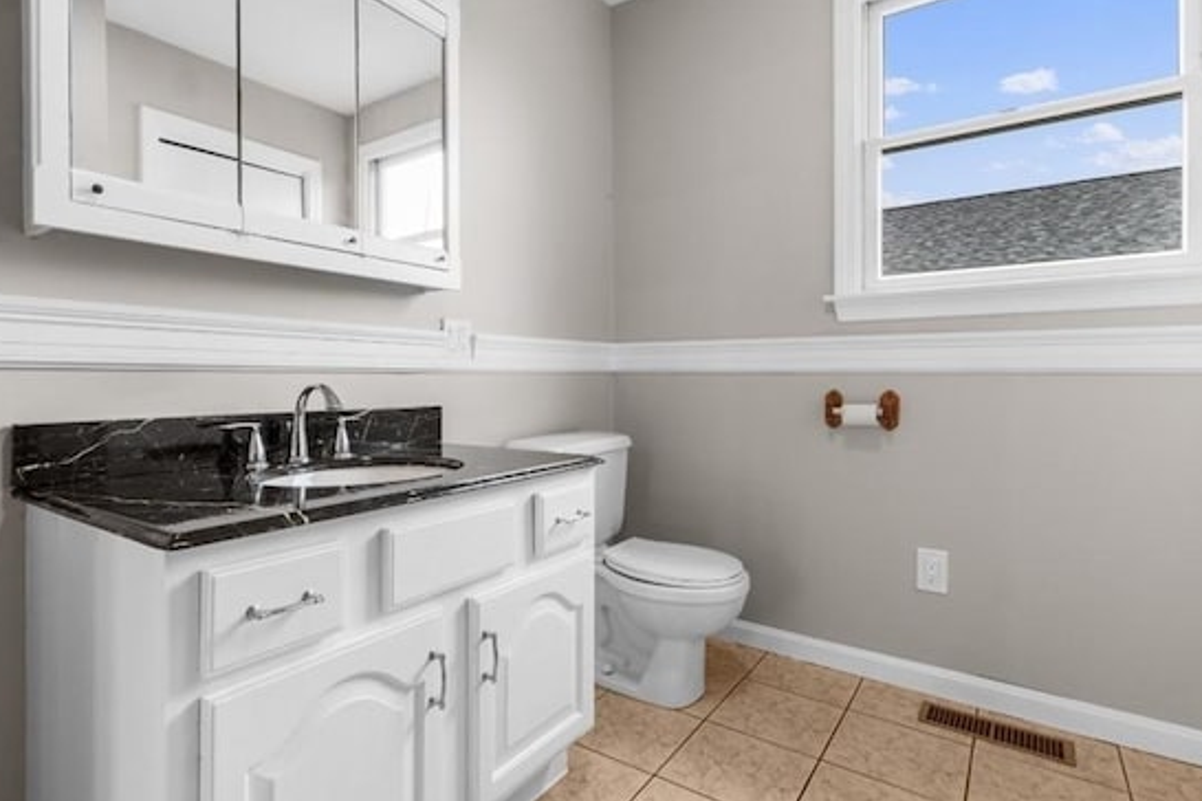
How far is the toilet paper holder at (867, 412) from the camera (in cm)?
203.5
